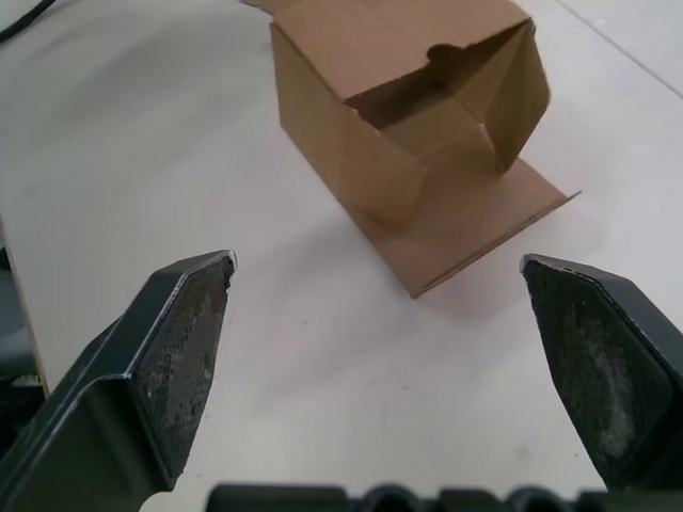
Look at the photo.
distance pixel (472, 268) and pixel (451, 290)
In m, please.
Looks like 0.015 meters.
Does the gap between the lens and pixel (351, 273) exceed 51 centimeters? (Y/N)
N
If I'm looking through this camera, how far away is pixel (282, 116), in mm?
240 millimeters, roughly.
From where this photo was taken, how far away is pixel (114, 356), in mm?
Roughly 59 millimeters from the viewpoint.
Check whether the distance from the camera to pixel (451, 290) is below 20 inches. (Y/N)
Y
